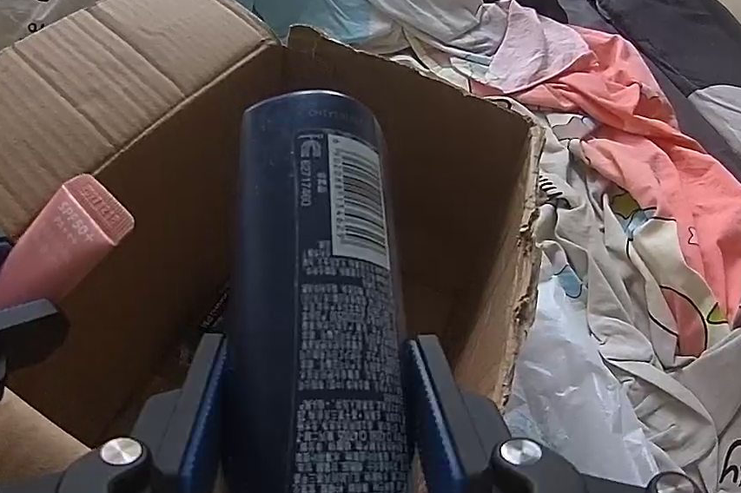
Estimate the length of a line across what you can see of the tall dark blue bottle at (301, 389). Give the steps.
True span ~ 3.5 cm
Opposite edges: (223, 389), (401, 389)
Span in the image = 401 - 223 = 178 px
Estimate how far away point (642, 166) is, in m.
0.417
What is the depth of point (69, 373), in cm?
22.8
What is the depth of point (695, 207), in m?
0.403
